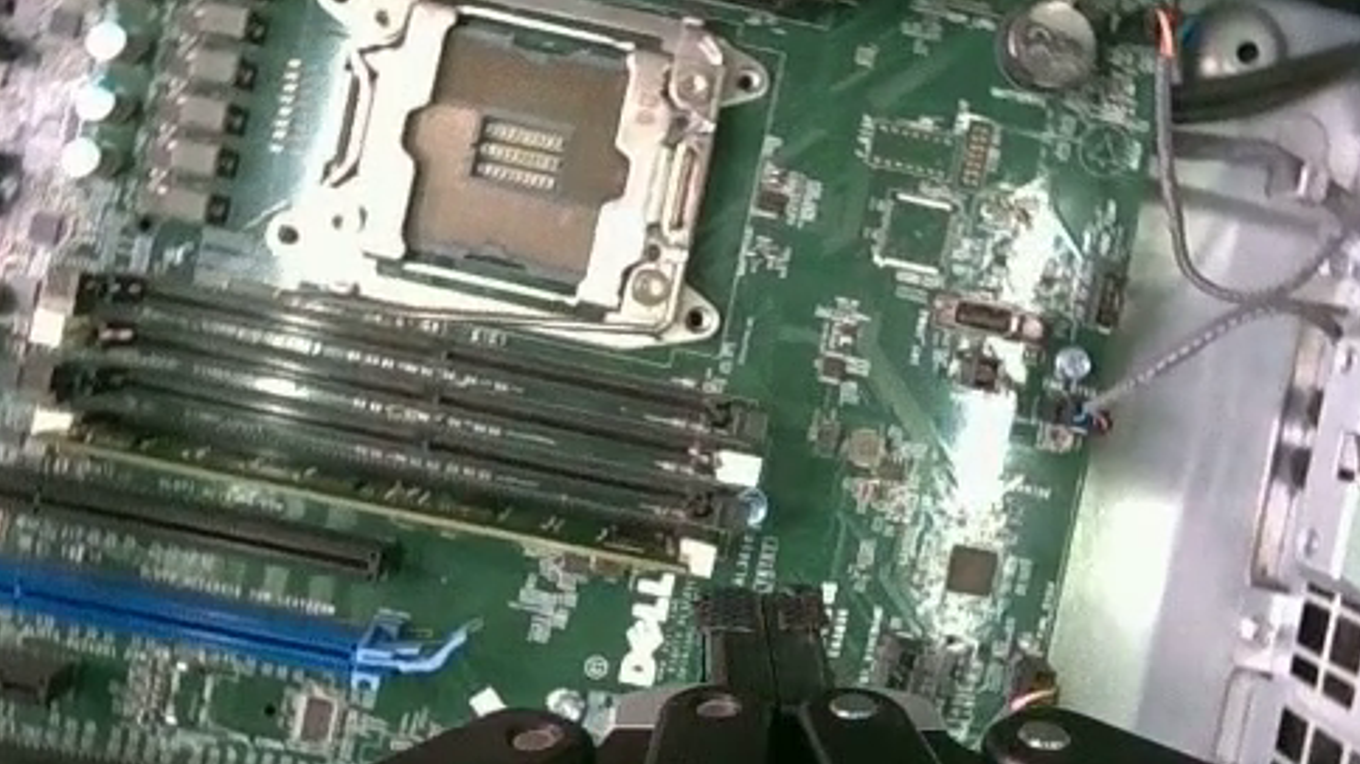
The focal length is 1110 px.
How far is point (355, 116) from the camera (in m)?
0.247
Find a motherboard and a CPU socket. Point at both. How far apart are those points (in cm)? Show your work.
Motherboard: at (408, 248), depth ~ 24.8 cm
CPU socket: at (521, 158), depth ~ 25.1 cm
Difference across the image ~ 3.2 cm
Depth difference = 25.1 - 24.8 = 0.3 cm
Straight-line distance = sqrt(difference across the image**2 + depth difference**2) = sqrt(3.2**2 + 0.3**2) = 3.2 cm
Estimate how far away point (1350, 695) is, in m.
0.246
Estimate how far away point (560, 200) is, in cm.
25.0
